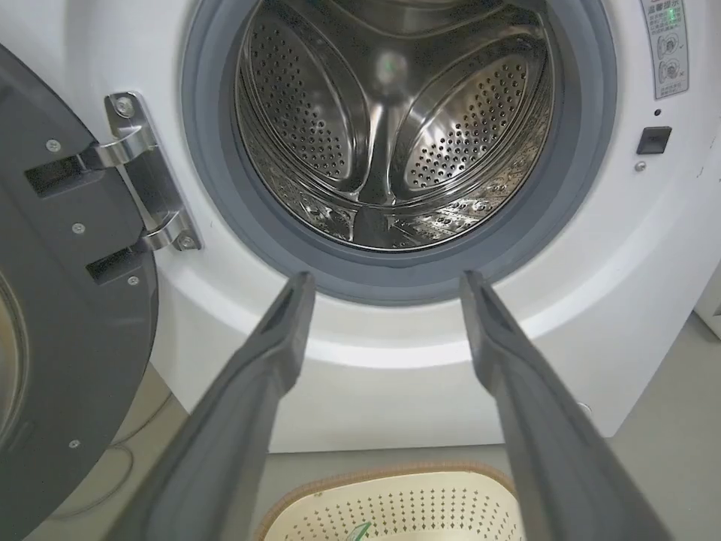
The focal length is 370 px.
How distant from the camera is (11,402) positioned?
273 mm

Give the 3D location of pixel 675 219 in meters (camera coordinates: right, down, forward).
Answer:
(0.275, -0.044, 0.293)

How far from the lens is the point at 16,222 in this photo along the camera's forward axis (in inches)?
9.76

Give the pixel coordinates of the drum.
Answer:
(397, 128)

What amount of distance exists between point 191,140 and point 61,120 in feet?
0.272

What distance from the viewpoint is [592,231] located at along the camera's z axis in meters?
0.330

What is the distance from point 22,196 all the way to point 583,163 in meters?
0.407

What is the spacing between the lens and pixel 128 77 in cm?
27.7

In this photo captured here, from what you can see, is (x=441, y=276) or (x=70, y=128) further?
(x=441, y=276)

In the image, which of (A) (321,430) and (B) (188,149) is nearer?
(B) (188,149)

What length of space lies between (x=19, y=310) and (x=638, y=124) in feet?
1.578

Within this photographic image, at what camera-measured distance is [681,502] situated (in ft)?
1.529

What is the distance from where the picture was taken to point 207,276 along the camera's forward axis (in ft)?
1.282

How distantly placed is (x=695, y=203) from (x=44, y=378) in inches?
21.55

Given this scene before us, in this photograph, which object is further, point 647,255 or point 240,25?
point 647,255

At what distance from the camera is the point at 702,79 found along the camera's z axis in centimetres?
23.8

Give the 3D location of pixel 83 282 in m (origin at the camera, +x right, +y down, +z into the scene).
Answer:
(-0.207, 0.009, 0.288)

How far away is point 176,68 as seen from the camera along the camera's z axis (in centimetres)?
27.3
